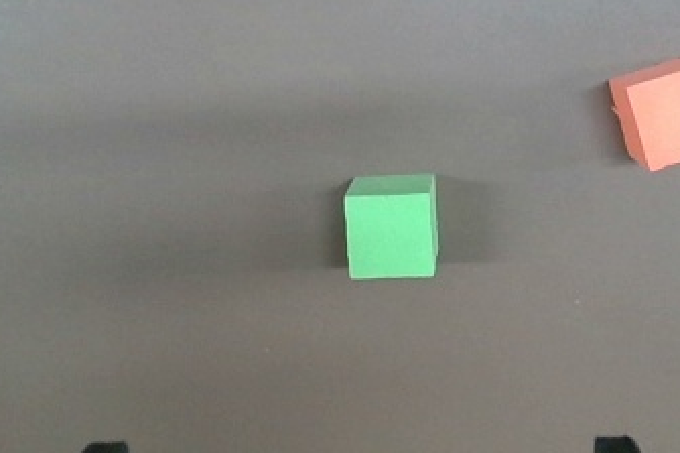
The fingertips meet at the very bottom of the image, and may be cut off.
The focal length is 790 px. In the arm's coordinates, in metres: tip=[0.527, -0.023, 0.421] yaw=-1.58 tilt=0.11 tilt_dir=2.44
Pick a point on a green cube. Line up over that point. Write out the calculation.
Green cube: pixel (392, 212)
Going straight down, the gripper lands at: (435, 131)
Gap right in the picture ~ -0.027 m
Gap up in the picture ~ -0.046 m
Picture right, in the arm's axes = (cos(yaw), sin(yaw)) = (cos(-1.58), sin(-1.58)) = (-0.009, -1.000)
Picture up, in the arm's axes = (-sin(yaw), cos(yaw)) = (1.000, -0.009)
Move = gap right * picture right + gap up * picture up = -0.027 * (-0.009, -1.000) + (-0.046) * (1.000, -0.009) = (-0.046, 0.027) m
Goal = tip + move = (0.527, -0.023) + (-0.046, 0.027) = (0.481, 0.004) m
Distance to move = sqrt((-0.046)**2 + 0.027**2) = 0.053 m
Lined up already (within 0.02 m)? 0.053 >= 0.02, so no
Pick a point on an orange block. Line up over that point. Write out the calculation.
Orange block: pixel (670, 104)
Going straight down, the gripper lands at: (435, 131)
Gap right in the picture ~ 0.155 m
Gap up in the picture ~ 0.025 m
Picture right, in the arm's axes = (cos(yaw), sin(yaw)) = (cos(-1.58), sin(-1.58)) = (-0.009, -1.000)
Picture up, in the arm's axes = (-sin(yaw), cos(yaw)) = (1.000, -0.009)
Move = gap right * picture right + gap up * picture up = 0.155 * (-0.009, -1.000) + 0.025 * (1.000, -0.009) = (0.024, -0.155) m
Goal = tip + move = (0.527, -0.023) + (0.024, -0.155) = (0.551, -0.178) m
Distance to move = sqrt(0.024**2 + (-0.155)**2) = 0.157 m
Lined up already (within 0.02 m)? 0.157 >= 0.02, so no
